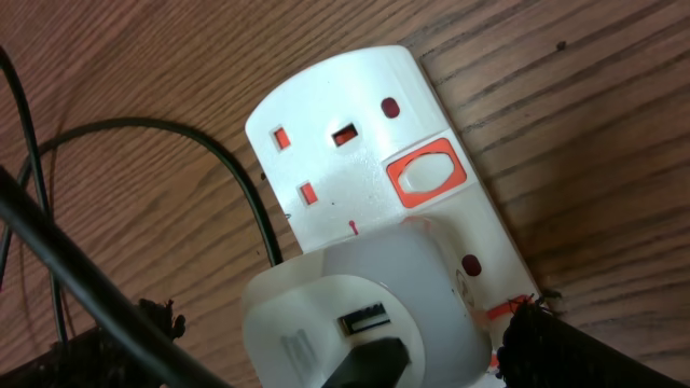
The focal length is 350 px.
> What's the depth to point x=603, y=169? Answer in cm. Number only.
11.0
> How much distance separates the camera from point x=219, y=222? Answer in cm. Number only.
17.5
> Which one is deeper in the image, point x=346, y=169 or point x=267, y=22?
point x=267, y=22
> Check whether the distance from the camera to point x=465, y=118 exceeds 27cm.
no
> Depth to point x=337, y=116, please. Answer in cm. Number only.
11.6
> Range to point x=206, y=35? Answer in cm. Number only.
16.4
